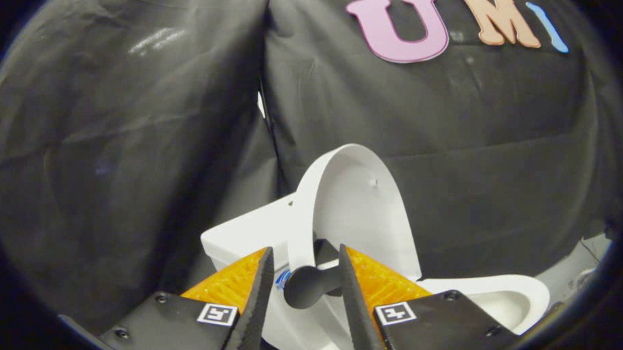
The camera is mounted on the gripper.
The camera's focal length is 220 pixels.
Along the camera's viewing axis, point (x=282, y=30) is 23.9 inches out.
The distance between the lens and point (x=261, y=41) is 23.1 inches.
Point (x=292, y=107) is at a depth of 25.8 inches.
